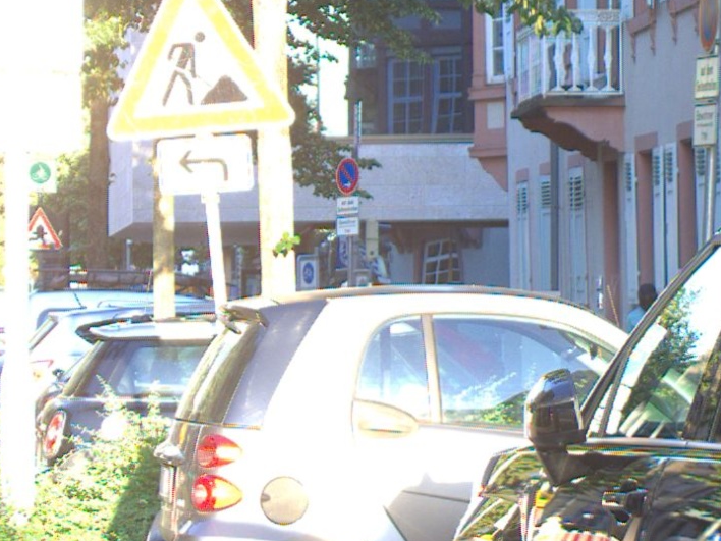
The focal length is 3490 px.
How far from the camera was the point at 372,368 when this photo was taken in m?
11.9

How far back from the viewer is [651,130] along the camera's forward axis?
1516 inches

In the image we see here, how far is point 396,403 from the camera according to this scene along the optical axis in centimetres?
1176

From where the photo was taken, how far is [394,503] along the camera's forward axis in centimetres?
1174
